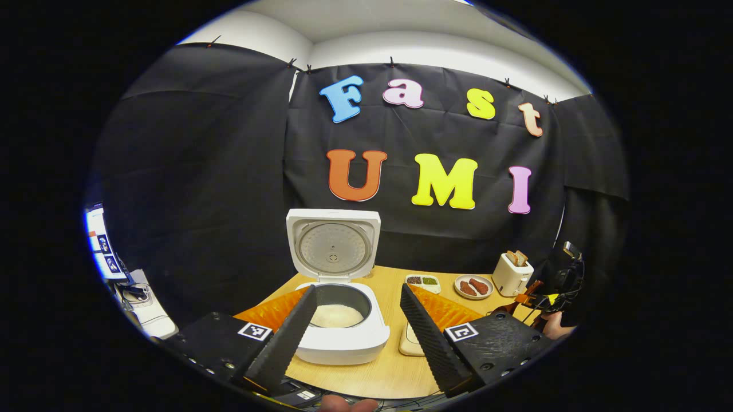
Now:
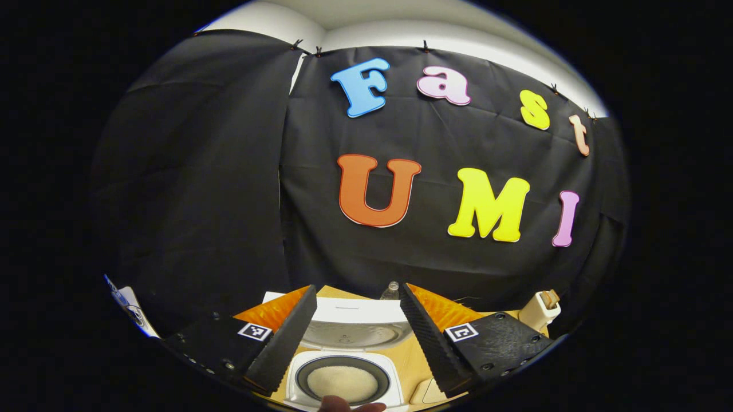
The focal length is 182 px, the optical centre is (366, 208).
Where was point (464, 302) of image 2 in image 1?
[437, 264]
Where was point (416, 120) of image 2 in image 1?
[383, 122]
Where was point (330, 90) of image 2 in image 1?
[319, 102]
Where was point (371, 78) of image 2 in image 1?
[349, 92]
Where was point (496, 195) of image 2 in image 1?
[447, 173]
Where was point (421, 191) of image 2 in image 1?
[389, 172]
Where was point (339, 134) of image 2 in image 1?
[327, 135]
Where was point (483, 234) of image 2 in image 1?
[441, 203]
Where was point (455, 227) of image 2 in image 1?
[417, 198]
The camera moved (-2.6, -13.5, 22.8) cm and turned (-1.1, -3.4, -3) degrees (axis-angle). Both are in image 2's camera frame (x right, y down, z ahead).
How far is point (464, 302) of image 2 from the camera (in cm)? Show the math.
Same point in image 1: (437, 264)
Lens distortion: too large to triangulate
Depth ≈ 61.3 cm
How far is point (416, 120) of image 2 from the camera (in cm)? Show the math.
Same point in image 1: (383, 122)
Lens distortion: too large to triangulate
Depth ≈ 58.2 cm
